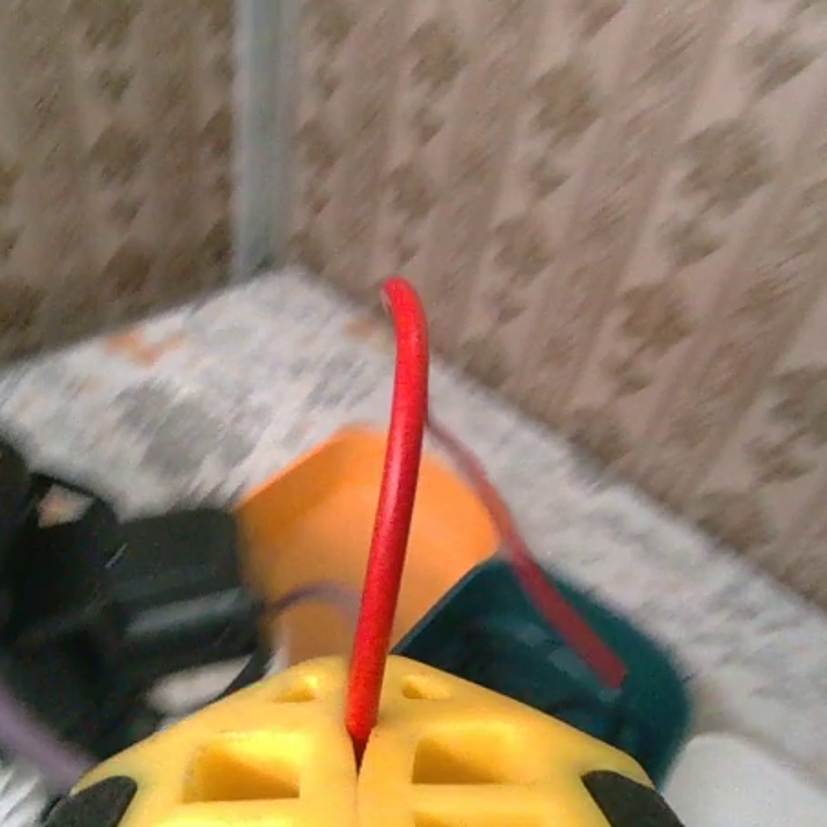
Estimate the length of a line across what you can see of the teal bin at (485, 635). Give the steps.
Physical size ≈ 16.5 cm
Opposite edges: (445, 598), (688, 720)
Size in pixels = √((688 - 445)² + (720 - 598)²) = 272 px
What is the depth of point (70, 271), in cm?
78.3
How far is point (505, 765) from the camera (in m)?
0.071
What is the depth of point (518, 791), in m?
0.061
